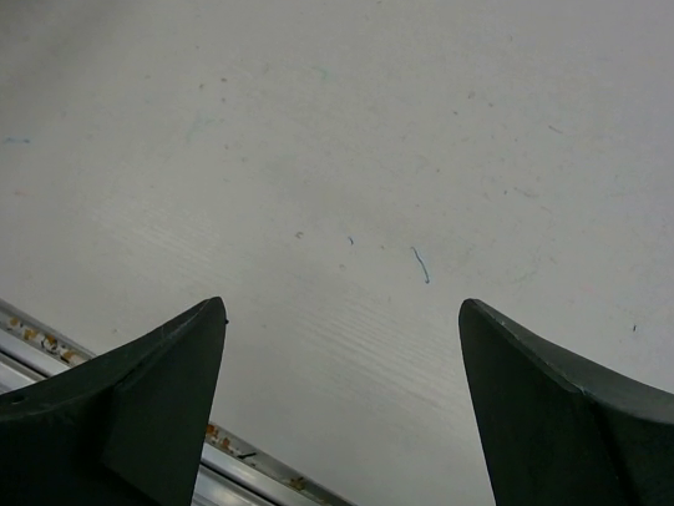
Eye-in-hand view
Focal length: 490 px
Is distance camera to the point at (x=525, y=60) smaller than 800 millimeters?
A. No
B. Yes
B
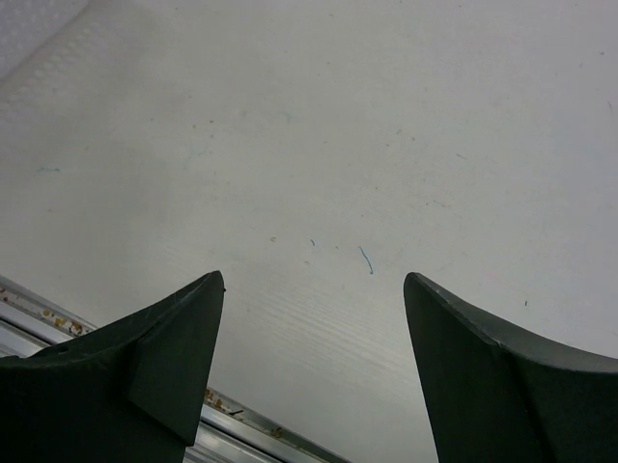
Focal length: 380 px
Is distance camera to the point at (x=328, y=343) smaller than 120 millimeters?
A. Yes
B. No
B
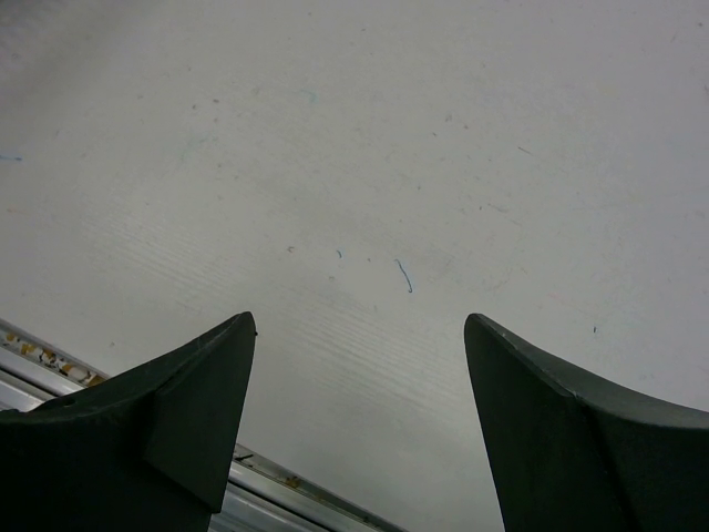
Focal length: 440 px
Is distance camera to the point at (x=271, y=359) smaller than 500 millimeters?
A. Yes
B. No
A
